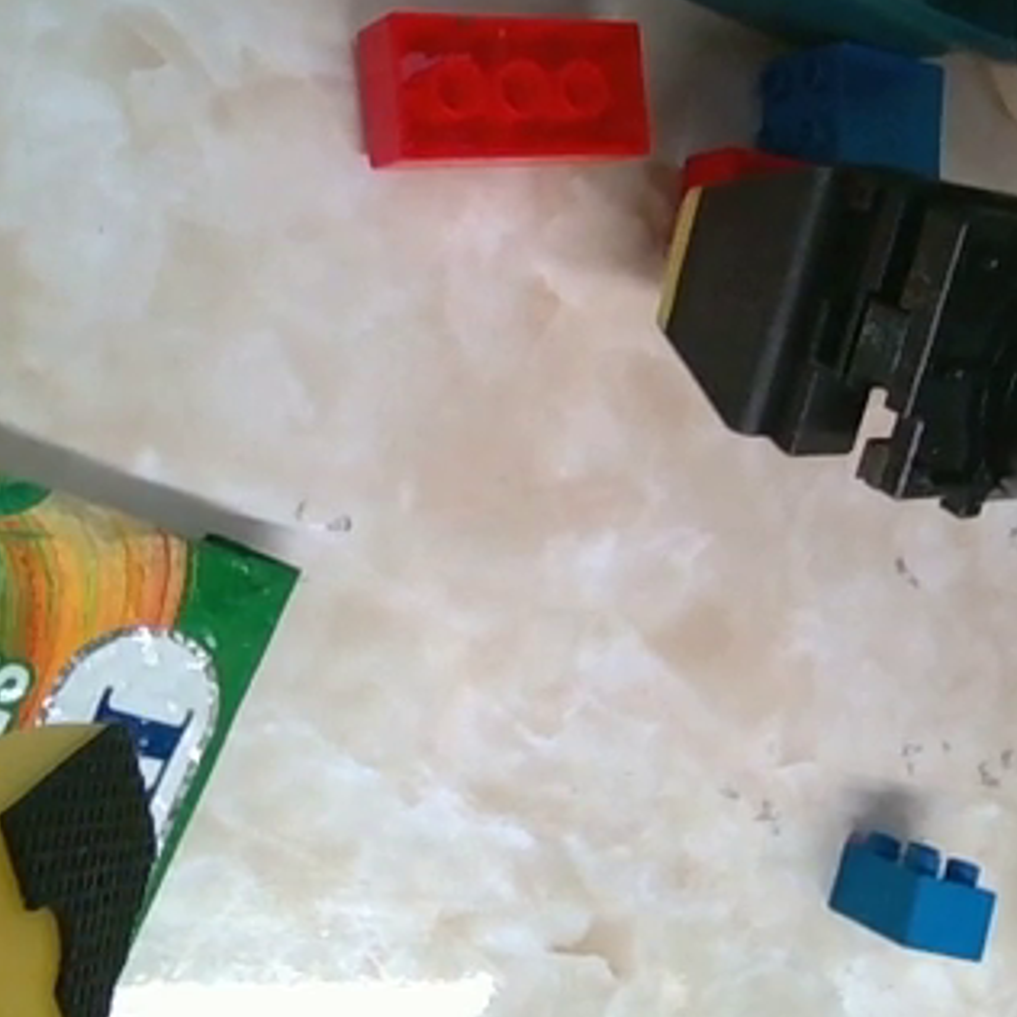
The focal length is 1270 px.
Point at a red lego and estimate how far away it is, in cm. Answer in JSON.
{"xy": [458, 88], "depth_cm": 27.5}
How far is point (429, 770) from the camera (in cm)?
29.3
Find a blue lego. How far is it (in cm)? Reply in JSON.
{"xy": [915, 899], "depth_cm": 33.9}
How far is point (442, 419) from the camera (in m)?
0.296
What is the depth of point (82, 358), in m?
0.252
